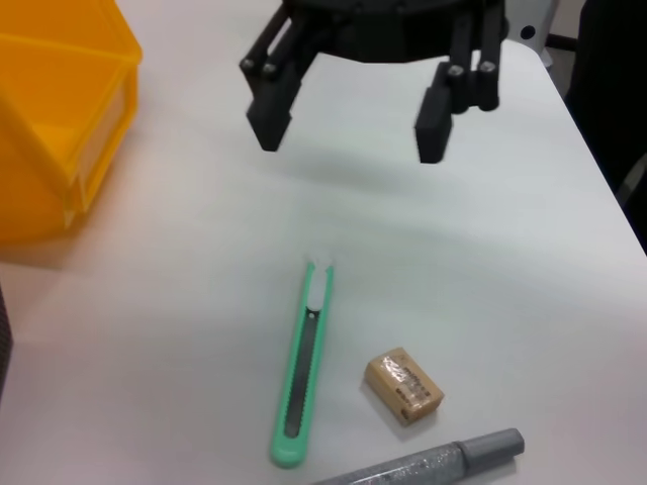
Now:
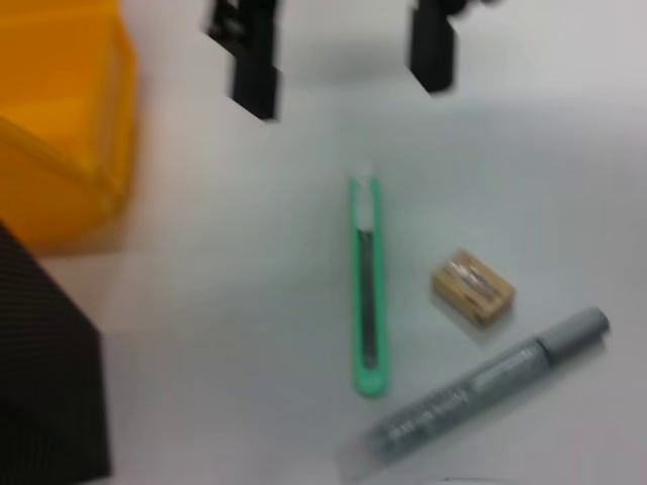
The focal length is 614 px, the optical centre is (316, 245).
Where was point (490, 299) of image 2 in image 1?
[420, 398]
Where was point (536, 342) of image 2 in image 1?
[456, 446]
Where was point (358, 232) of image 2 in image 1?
[306, 310]
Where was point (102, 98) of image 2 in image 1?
[98, 121]
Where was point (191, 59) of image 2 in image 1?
[182, 125]
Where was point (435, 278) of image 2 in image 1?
[370, 367]
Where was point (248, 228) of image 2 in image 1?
[198, 280]
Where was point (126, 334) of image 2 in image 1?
[45, 349]
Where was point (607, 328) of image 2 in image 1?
[521, 450]
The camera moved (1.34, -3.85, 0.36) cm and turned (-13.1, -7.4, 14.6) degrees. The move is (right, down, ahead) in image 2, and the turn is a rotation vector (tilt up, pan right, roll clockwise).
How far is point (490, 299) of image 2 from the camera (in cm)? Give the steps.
Same point in image 1: (420, 398)
Lens distortion: small
With the camera's turn undone = (420, 398) rotated by (13.1, 7.4, -14.6) degrees = (518, 217)
Disparity in y = 217 - 299 = -82 px
Pixels from centre = 217 - 245 = -28 px
Depth = (focal length * move down - pixels from centre * move ahead) / disparity = (614 * (-3.85) - (-28) * 0.36) / (-82) = (-2363.9 - (-10.08)) / (-82) = -2353.82 / (-82) = 28.7 cm
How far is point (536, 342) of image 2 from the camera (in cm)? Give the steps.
Same point in image 1: (456, 446)
Lens distortion: small
With the camera's turn undone = (456, 446) rotated by (13.1, 7.4, -14.6) degrees = (564, 254)
Disparity in y = 254 - 342 = -88 px
Pixels from centre = 254 - 245 = 9 px
Depth = (focal length * move down - pixels from centre * move ahead) / disparity = (614 * (-3.85) - 9 * 0.36) / (-88) = (-2363.9 - 3.24) / (-88) = -2367.14 / (-88) = 26.9 cm
